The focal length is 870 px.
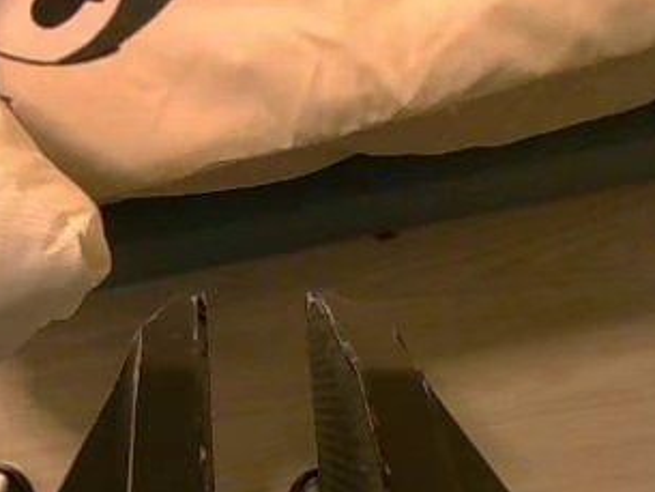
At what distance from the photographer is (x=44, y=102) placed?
0.970 ft

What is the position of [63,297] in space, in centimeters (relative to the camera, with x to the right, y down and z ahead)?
(-6.1, 1.2, 19.9)

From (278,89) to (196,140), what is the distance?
3.4cm

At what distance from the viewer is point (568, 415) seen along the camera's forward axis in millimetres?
732

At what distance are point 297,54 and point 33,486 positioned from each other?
1.756 ft

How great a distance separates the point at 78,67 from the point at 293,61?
0.245 ft

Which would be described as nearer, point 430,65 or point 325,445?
point 325,445

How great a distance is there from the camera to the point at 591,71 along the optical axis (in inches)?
13.52

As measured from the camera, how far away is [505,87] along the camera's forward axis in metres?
0.312

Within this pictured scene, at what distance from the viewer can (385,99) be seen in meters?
0.311

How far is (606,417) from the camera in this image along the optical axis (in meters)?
0.734

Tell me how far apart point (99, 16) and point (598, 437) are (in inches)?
22.50

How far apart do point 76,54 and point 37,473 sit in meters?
0.505

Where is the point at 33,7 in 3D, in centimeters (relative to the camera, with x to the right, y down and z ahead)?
(-10.2, -8.3, 29.2)

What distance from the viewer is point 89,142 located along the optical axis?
0.302 meters

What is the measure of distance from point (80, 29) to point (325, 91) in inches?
3.47

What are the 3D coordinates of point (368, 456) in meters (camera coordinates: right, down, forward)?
(0.004, 0.020, 0.083)

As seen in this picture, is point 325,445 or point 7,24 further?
point 7,24

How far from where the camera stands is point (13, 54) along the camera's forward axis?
11.52 inches

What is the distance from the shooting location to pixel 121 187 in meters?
0.319
